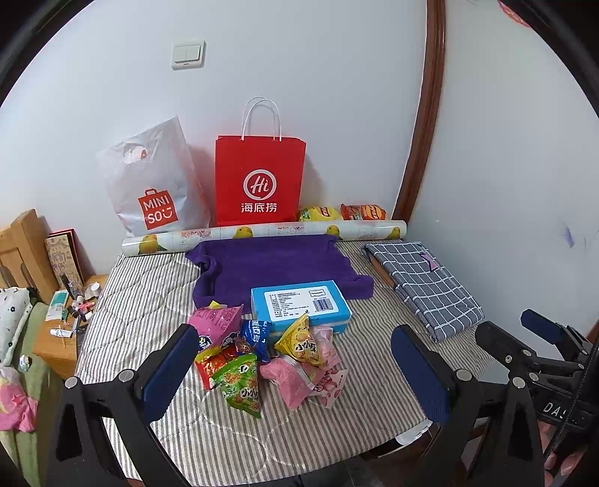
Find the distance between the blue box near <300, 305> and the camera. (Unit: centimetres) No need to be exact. 37
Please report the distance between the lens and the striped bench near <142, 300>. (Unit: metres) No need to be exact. 0.40
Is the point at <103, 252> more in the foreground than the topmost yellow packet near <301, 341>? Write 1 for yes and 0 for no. 0
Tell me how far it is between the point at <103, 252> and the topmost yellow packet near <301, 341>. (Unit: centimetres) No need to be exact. 79
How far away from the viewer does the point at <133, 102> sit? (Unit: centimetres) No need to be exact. 40
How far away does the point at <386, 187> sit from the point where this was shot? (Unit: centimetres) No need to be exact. 81
